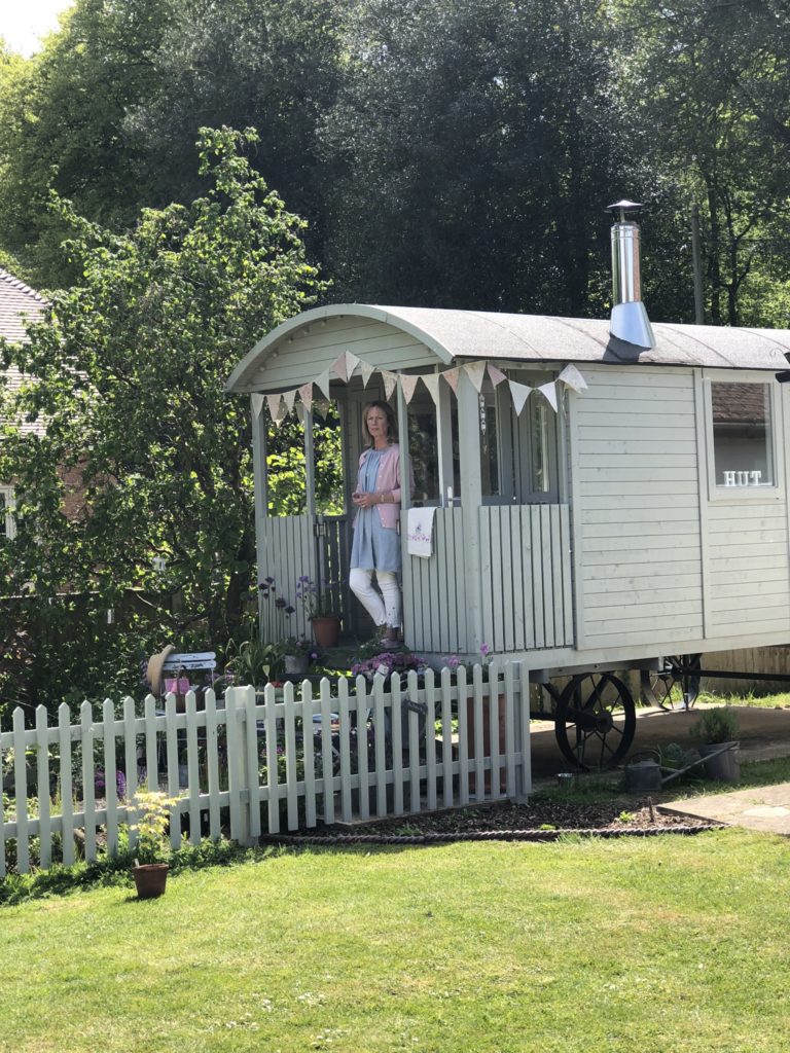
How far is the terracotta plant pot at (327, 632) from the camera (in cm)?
1225.0
